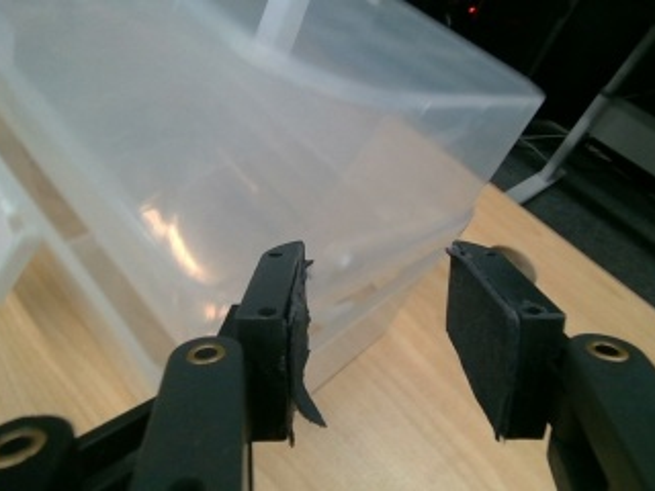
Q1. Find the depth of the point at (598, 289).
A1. 39.6 centimetres

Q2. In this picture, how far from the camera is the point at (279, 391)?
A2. 7.4 centimetres

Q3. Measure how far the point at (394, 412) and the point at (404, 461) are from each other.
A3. 2.9 centimetres

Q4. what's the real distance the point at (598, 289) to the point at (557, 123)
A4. 179.9 centimetres

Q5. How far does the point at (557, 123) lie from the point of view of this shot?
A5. 191.8 centimetres

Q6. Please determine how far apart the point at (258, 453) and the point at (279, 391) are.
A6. 19.9 centimetres

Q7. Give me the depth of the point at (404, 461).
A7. 26.2 centimetres

